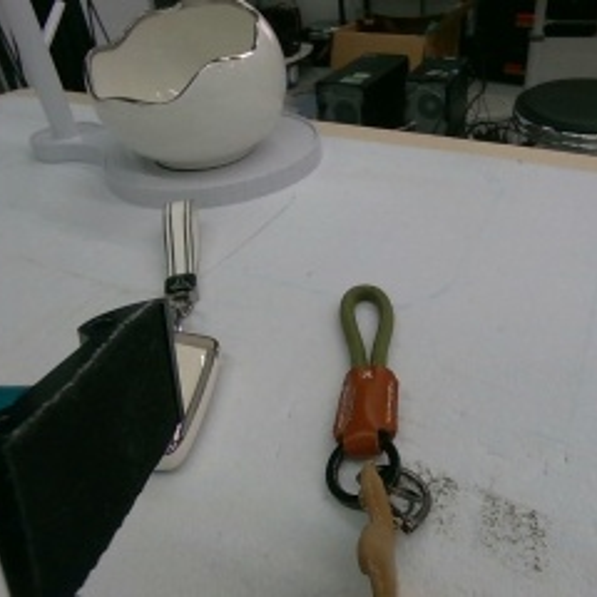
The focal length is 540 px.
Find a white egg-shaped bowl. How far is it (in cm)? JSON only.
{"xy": [215, 41], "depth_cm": 40.0}
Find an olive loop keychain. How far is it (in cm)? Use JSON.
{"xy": [369, 404], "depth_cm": 20.5}
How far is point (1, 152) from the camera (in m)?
0.471
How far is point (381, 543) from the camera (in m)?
0.161
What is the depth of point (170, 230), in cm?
31.0
